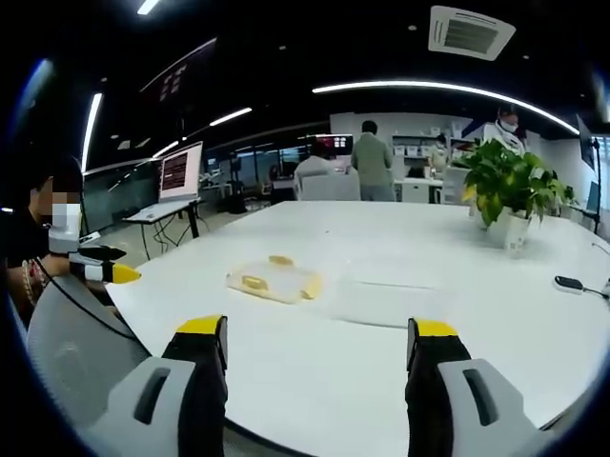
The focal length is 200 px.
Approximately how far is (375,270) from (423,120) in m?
6.065

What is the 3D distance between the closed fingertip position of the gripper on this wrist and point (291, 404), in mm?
129

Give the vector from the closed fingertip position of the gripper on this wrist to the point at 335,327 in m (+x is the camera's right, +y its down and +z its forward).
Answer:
(0.021, 0.081, 0.137)

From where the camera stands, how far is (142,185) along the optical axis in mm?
3978

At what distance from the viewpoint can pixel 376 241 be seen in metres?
0.567

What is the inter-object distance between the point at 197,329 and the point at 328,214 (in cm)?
86.9

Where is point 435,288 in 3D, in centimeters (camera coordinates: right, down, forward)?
(22.8, 10.7, 31.5)

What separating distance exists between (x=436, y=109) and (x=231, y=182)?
20.577 feet

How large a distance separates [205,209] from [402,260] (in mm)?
5254

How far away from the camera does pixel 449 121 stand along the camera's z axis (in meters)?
4.248

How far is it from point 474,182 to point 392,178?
89.17 inches

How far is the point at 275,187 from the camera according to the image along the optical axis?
16.252 ft

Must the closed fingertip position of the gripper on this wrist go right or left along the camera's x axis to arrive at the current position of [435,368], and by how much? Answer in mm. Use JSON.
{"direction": "right", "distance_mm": 35}

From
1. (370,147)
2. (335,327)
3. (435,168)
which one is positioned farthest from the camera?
(435,168)

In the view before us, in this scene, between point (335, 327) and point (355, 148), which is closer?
point (335, 327)

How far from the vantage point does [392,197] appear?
2.626m

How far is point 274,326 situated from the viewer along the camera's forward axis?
0.900 feet

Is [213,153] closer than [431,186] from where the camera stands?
No

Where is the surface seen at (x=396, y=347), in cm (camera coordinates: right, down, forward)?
(10.7, 14.9, 21.1)

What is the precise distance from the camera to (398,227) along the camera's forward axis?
0.675m

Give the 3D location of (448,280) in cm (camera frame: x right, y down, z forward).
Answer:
(27.4, 9.8, 33.1)

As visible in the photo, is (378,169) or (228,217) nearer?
(378,169)

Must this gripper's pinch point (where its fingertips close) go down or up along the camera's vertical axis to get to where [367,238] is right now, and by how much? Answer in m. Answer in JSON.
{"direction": "up", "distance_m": 0.035}

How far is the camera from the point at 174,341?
0.070 metres

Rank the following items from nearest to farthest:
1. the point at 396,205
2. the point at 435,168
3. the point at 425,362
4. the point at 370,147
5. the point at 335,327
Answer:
the point at 425,362, the point at 335,327, the point at 396,205, the point at 370,147, the point at 435,168

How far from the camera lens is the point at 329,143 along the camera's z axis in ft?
10.858

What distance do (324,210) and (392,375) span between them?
0.880 meters
